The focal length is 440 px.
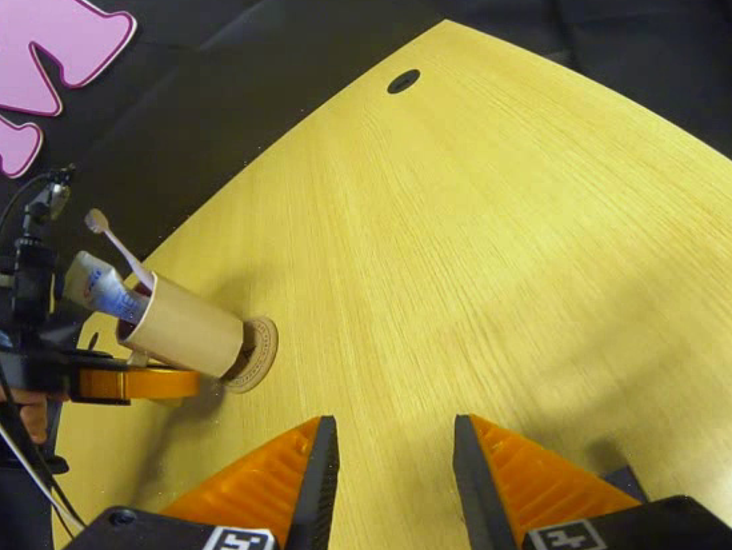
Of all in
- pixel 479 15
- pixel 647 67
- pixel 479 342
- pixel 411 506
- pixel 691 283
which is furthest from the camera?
pixel 479 15

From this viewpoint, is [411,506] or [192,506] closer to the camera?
[192,506]

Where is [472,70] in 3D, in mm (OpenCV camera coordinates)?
(126, -271, 439)

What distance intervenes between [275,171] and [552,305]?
1.638 feet

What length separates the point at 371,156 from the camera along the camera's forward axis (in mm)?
470

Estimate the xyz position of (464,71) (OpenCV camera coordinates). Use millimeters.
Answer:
(119, -274, 449)

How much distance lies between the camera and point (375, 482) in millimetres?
247

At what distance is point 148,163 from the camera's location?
2.112 ft

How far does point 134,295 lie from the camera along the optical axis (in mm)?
345

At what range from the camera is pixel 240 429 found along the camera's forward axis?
355mm

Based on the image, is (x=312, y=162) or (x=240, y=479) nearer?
(x=240, y=479)

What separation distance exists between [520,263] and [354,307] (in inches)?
5.67

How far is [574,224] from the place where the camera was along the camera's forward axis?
25.8 centimetres

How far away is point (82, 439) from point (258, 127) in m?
0.740

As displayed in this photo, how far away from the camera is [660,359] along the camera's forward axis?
0.590 ft

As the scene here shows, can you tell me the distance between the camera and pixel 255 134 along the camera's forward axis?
67.4 cm

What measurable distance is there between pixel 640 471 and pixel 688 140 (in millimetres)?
240

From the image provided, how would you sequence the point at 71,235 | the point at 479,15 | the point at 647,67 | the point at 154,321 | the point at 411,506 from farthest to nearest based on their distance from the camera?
1. the point at 71,235
2. the point at 479,15
3. the point at 647,67
4. the point at 154,321
5. the point at 411,506

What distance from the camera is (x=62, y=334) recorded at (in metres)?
0.901

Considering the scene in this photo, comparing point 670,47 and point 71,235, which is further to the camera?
point 71,235

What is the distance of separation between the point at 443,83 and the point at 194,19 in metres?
0.381

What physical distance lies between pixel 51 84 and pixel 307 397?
628mm

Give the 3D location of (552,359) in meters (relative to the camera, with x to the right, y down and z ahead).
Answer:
(0.105, 0.056, 0.222)
